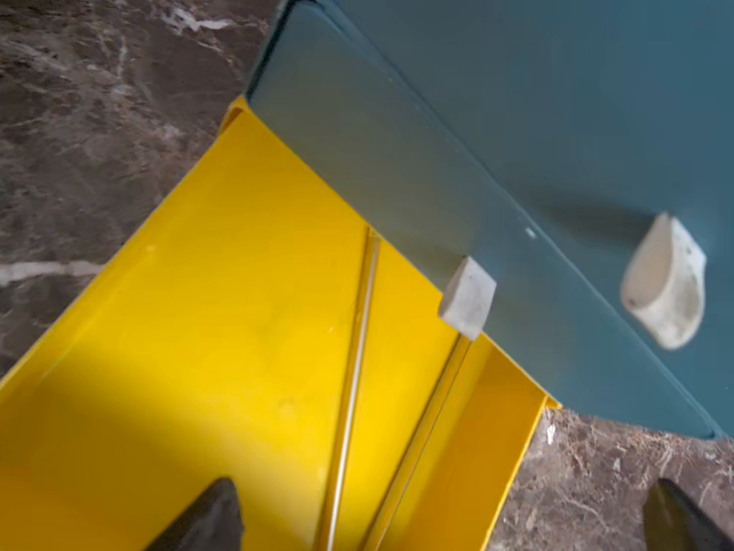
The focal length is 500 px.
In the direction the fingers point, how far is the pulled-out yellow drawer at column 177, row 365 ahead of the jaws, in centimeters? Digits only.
10.6
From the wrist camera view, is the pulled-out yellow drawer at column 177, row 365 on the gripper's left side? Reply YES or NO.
YES.
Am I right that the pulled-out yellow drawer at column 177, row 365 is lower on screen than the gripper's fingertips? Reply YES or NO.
NO.
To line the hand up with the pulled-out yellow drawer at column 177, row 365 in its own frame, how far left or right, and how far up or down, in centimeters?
11.5 left, then 6.2 down
